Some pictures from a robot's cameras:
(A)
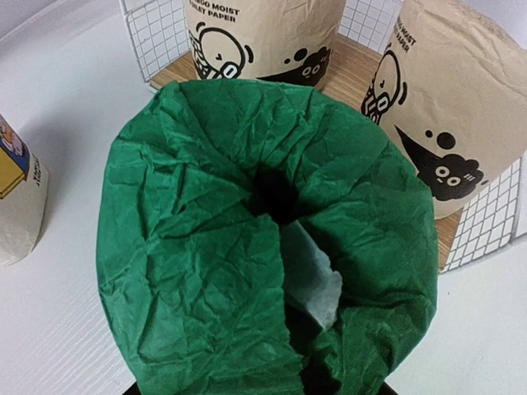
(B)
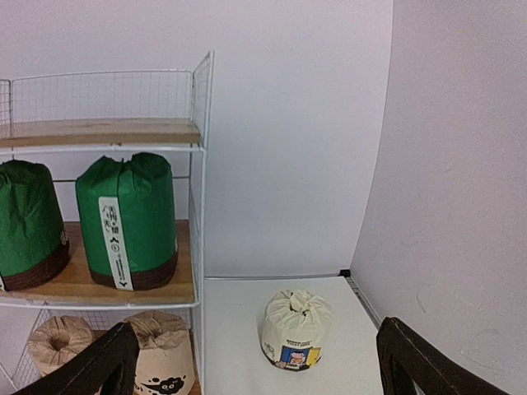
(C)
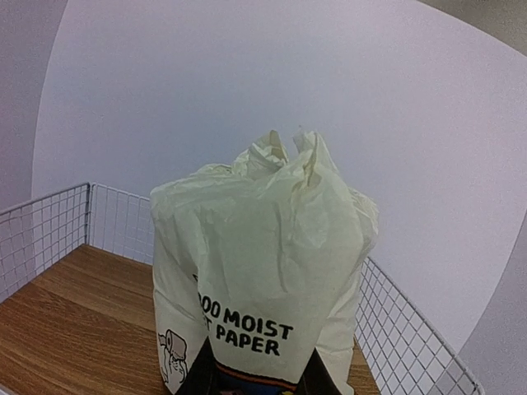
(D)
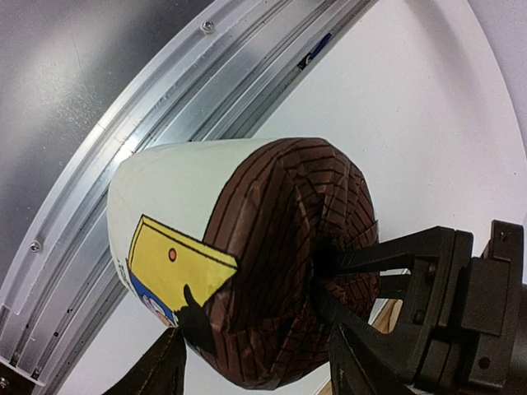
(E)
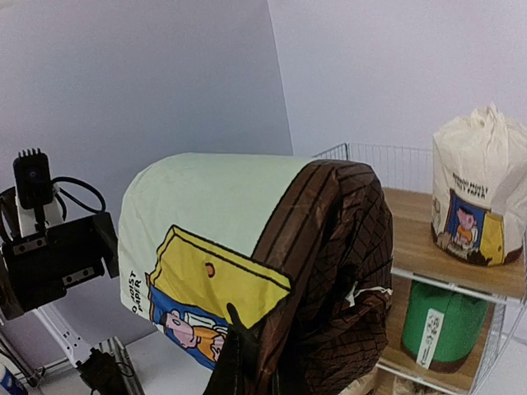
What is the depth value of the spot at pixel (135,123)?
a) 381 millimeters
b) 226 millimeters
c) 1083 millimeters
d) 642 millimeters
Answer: d
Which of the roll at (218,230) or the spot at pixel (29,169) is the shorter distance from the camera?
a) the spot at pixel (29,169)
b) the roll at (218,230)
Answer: b
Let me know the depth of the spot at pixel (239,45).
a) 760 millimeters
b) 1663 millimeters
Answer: a
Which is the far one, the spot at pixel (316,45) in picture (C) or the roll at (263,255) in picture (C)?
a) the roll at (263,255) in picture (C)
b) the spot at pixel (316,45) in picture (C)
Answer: b
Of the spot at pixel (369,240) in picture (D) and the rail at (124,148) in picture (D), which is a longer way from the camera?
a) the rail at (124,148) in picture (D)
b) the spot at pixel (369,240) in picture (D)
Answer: a
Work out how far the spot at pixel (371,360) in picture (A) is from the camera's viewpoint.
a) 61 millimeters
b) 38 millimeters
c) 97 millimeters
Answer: a
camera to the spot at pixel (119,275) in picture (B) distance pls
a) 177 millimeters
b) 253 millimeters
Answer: b
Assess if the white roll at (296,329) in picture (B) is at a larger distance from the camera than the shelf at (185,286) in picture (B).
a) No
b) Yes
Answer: b
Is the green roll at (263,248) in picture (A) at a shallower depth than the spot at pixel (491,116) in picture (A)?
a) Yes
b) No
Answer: a
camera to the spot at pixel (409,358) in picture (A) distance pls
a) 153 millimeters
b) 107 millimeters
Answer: a
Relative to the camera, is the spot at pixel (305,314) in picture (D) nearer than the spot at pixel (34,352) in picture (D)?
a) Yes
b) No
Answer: a
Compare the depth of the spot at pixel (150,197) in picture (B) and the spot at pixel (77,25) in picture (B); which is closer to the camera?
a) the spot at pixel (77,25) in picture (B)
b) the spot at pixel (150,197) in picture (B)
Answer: b
